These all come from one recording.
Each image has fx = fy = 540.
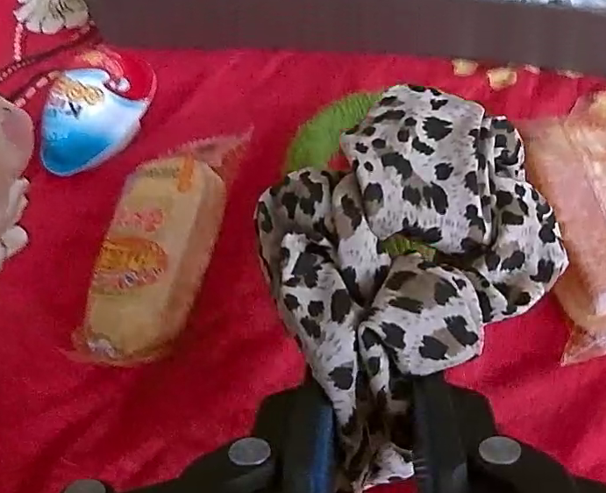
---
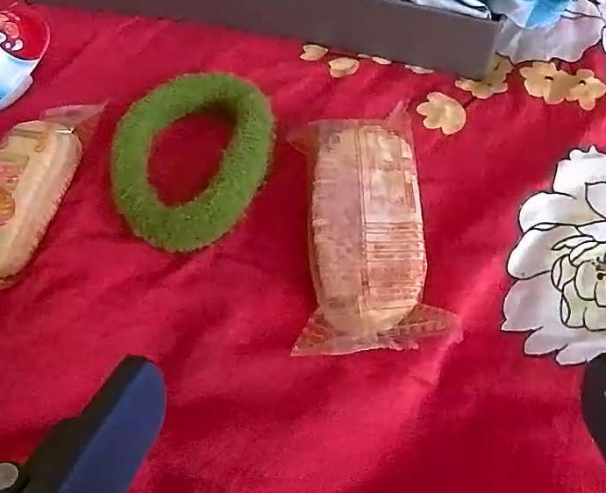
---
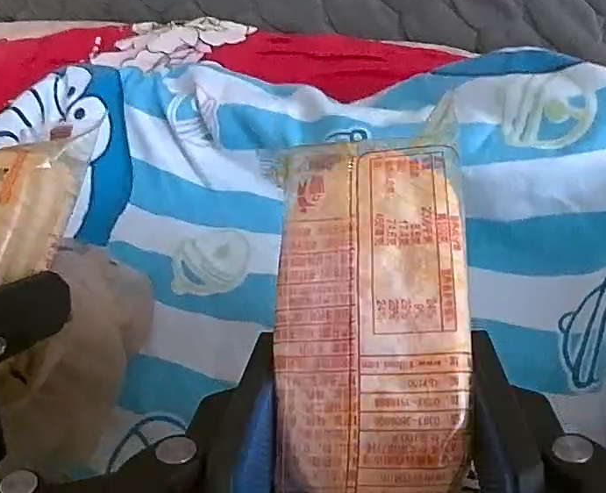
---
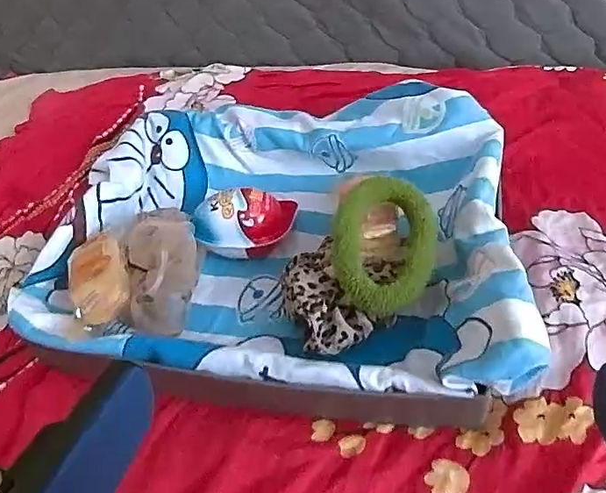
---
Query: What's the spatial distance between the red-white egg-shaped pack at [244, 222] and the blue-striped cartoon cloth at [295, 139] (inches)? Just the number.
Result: 3.5
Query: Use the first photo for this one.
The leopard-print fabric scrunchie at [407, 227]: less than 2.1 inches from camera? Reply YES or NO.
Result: NO
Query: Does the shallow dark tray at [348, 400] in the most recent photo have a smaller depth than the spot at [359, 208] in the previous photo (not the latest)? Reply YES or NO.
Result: NO
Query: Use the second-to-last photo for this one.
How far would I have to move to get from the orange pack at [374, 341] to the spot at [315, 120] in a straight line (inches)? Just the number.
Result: 4.5
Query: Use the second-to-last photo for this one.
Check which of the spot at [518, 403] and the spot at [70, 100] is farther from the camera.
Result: spot at [70, 100]
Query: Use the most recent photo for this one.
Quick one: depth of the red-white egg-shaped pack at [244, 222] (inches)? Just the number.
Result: 12.3
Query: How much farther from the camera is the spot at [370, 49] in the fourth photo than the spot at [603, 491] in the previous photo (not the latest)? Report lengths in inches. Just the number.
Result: 18.4
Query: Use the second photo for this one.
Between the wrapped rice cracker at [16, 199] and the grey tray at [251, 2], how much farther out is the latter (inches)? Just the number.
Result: 1.4
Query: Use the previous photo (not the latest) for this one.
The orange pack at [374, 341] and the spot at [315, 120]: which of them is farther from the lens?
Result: spot at [315, 120]
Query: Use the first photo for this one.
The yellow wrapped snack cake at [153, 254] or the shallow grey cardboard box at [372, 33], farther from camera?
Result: shallow grey cardboard box
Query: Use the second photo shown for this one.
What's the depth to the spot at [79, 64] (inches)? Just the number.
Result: 9.2
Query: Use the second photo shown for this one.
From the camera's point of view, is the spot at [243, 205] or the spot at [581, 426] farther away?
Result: spot at [243, 205]
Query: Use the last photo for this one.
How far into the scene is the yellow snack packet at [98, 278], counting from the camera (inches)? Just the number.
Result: 11.1
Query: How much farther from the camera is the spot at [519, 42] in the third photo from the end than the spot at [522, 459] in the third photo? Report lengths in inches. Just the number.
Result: 5.9
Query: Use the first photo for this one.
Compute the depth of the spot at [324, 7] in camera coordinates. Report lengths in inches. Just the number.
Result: 8.7
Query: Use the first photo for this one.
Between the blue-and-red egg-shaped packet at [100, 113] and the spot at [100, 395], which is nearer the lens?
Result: spot at [100, 395]
